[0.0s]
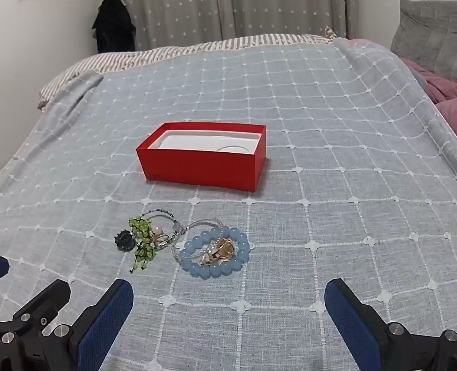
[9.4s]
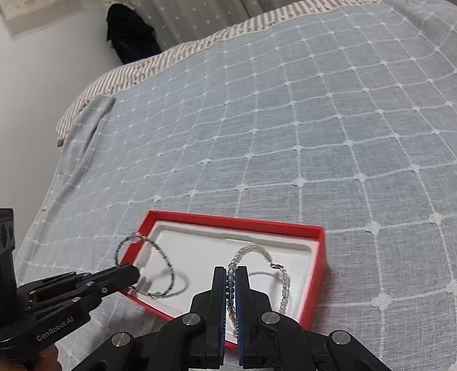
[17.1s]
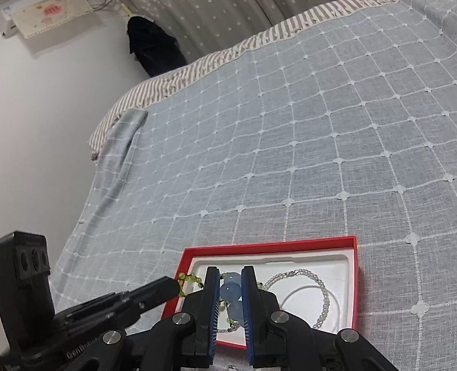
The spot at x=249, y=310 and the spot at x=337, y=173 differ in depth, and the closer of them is the spot at x=249, y=310.
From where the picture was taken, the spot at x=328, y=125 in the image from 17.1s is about 0.370 meters away.
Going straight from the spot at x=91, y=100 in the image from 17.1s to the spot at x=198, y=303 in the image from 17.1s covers 2.262 meters.
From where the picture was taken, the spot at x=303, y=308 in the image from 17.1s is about 0.155 meters away.
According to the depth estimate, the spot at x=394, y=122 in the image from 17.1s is 0.285 meters from the camera.
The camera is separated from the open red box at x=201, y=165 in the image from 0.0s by 0.305 meters.
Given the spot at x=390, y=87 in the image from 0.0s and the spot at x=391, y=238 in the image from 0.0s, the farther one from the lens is the spot at x=390, y=87 in the image from 0.0s.
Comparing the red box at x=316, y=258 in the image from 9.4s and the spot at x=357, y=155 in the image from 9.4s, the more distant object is the spot at x=357, y=155 in the image from 9.4s.
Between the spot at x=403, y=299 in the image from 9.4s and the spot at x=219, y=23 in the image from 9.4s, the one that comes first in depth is the spot at x=403, y=299 in the image from 9.4s.
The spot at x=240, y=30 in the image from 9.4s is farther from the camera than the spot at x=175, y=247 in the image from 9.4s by 0.395 meters.
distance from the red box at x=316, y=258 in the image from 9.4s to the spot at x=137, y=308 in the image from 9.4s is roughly 0.206 meters
